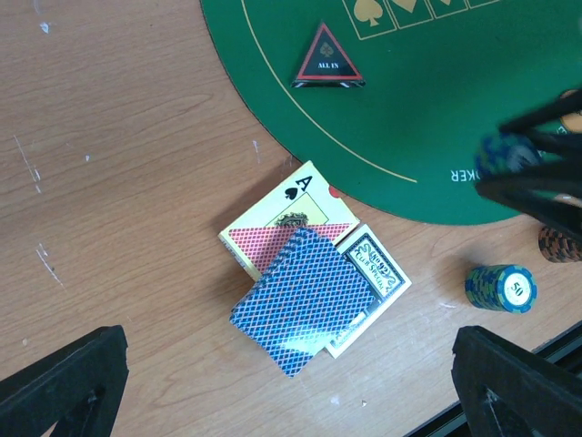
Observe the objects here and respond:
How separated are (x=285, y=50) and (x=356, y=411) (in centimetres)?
31.3

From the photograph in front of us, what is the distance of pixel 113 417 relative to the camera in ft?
0.289

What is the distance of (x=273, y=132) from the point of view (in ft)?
0.990

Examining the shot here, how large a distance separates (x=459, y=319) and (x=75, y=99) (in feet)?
1.220

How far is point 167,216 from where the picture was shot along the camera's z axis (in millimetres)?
276

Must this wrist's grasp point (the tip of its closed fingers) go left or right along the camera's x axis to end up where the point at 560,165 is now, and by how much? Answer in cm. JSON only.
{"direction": "right", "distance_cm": 13.6}

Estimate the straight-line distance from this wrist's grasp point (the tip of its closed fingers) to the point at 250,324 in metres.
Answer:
0.157

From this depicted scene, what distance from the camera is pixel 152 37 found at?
0.290m

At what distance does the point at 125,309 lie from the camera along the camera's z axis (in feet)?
0.857

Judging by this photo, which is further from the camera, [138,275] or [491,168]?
[138,275]

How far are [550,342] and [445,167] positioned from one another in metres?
0.201

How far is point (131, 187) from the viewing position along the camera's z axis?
0.272 metres

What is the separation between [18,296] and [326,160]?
25.3 centimetres

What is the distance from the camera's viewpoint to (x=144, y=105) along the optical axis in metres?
0.282

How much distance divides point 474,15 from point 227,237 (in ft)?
1.122

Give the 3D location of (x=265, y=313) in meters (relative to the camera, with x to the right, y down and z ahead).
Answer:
(-0.015, 0.065, 0.248)

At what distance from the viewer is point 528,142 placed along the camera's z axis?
0.691 ft

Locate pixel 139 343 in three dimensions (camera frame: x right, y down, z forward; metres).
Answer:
(-0.109, 0.091, 0.261)

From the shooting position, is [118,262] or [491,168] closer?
[491,168]

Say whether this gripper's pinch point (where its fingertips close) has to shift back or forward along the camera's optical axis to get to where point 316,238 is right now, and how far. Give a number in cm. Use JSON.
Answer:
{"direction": "forward", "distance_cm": 16.6}

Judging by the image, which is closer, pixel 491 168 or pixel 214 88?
pixel 491 168

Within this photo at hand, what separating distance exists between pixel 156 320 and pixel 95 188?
110 millimetres

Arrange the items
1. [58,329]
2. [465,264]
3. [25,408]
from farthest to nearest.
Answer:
1. [465,264]
2. [58,329]
3. [25,408]

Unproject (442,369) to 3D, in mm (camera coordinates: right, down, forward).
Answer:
(137, 132, 313)

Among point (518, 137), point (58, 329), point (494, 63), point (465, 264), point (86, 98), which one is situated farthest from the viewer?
point (494, 63)

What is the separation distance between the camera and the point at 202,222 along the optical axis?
0.923 feet

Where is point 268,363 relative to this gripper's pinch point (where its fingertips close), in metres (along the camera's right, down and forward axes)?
(-0.016, 0.079, 0.184)
